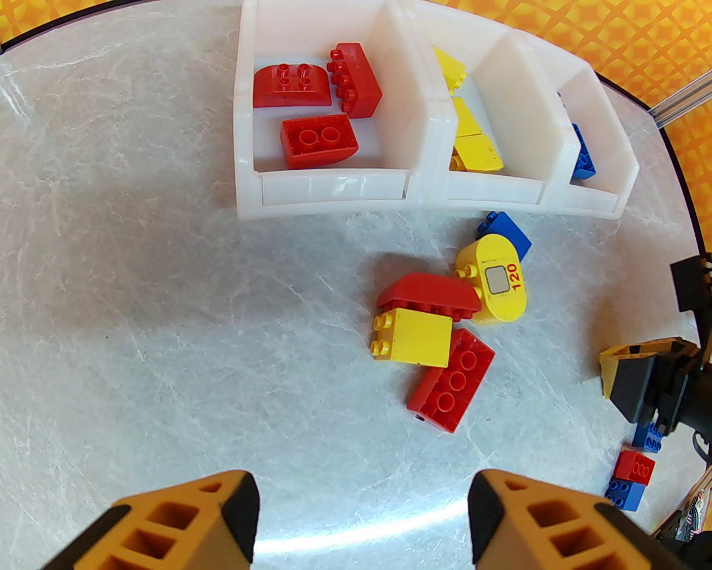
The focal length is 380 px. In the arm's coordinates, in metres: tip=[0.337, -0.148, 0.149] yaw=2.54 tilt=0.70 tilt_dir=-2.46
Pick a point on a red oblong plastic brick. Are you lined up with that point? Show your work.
Red oblong plastic brick: pixel (441, 401)
Where the gripper would land if it went straight down: (282, 414)
Offset right in the picture ≈ 0.100 m
Offset up in the picture ≈ 0.006 m
Picture right, in the arm's axes = (cos(yaw), sin(yaw)) = (cos(2.54), sin(2.54)) = (-0.824, 0.566)
Picture up, in the arm's axes = (-sin(yaw), cos(yaw)) = (-0.566, -0.824)
Move = offset right × picture right + offset up × picture up = 0.100 × (-0.824, 0.566) + 0.006 × (-0.566, -0.824) = (-0.086, 0.052) m
New position = tip + move = (0.337, -0.148) + (-0.086, 0.052) = (0.251, -0.096) m
Distance to move = √((-0.086)² + 0.052²) = 0.100 m
Lined up (within 0.02 m)? 0.100 ≥ 0.02, so no
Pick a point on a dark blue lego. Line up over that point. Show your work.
Dark blue lego: pixel (500, 224)
Where the gripper would land if it went straight down: (282, 414)
Offset right in the picture ≈ 0.161 m
Offset up in the picture ≈ 0.136 m
Picture right, in the arm's axes = (cos(yaw), sin(yaw)) = (cos(2.54), sin(2.54)) = (-0.824, 0.566)
Picture up, in the arm's axes = (-sin(yaw), cos(yaw)) = (-0.566, -0.824)
Move = offset right × picture right + offset up × picture up = 0.161 × (-0.824, 0.566) + 0.136 × (-0.566, -0.824) = (-0.210, -0.021) m
New position = tip + move = (0.337, -0.148) + (-0.210, -0.021) = (0.127, -0.169) m
Distance to move = √((-0.210)² + (-0.021)²) = 0.211 m
Lined up already (within 0.02 m)? 0.211 ≥ 0.02, so no
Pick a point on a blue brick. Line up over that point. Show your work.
Blue brick: pixel (648, 440)
Where the gripper would land if it went straight down: (282, 414)
Offset right in the picture ≈ 0.377 m
Offset up in the picture ≈ -0.075 m
Picture right, in the arm's axes = (cos(yaw), sin(yaw)) = (cos(2.54), sin(2.54)) = (-0.824, 0.566)
Picture up, in the arm's axes = (-sin(yaw), cos(yaw)) = (-0.566, -0.824)
Move = offset right × picture right + offset up × picture up = 0.377 × (-0.824, 0.566) + (-0.075) × (-0.566, -0.824) = (-0.268, 0.275) m
New position = tip + move = (0.337, -0.148) + (-0.268, 0.275) = (0.069, 0.127) m
Distance to move = √((-0.268)² + 0.275²) = 0.384 m
Lined up already (within 0.02 m)? 0.384 ≥ 0.02, so no
